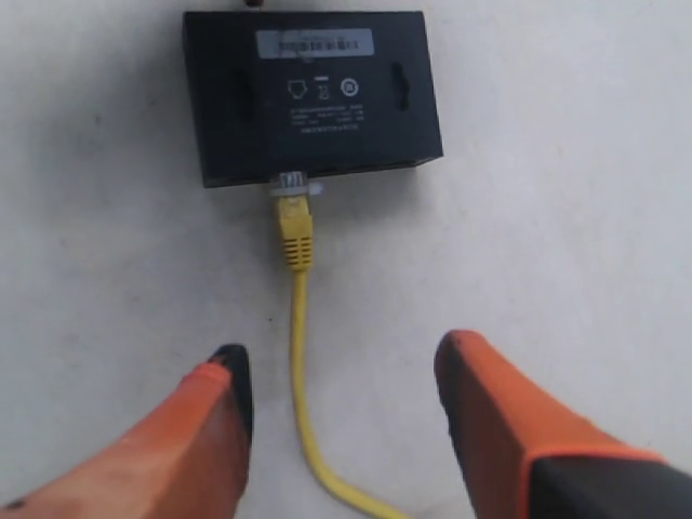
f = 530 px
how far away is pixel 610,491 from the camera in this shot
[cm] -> ~6.2 cm.
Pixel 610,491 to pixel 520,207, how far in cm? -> ~17.1 cm.
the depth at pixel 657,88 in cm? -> ~24.9 cm.
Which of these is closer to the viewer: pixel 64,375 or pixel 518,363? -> Pixel 64,375.
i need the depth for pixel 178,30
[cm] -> ~18.3 cm.
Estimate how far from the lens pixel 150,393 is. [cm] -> ~17.3 cm.
